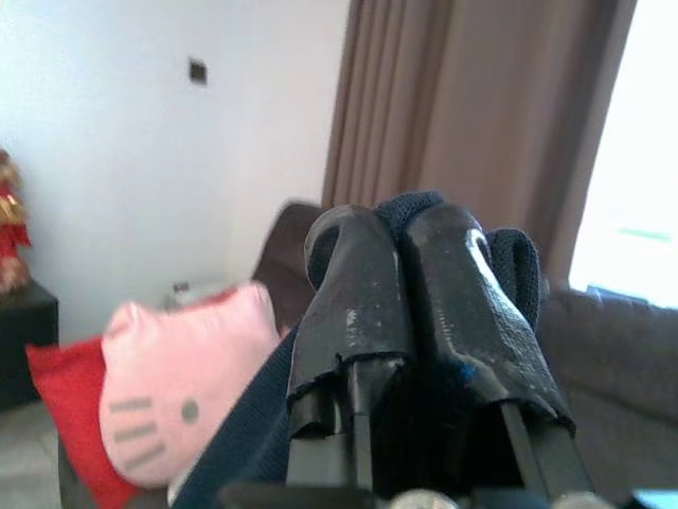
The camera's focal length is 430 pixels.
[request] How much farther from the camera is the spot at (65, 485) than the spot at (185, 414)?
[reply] about 0.283 meters
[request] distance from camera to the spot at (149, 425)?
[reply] about 0.772 meters
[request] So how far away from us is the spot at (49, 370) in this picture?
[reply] about 0.872 meters
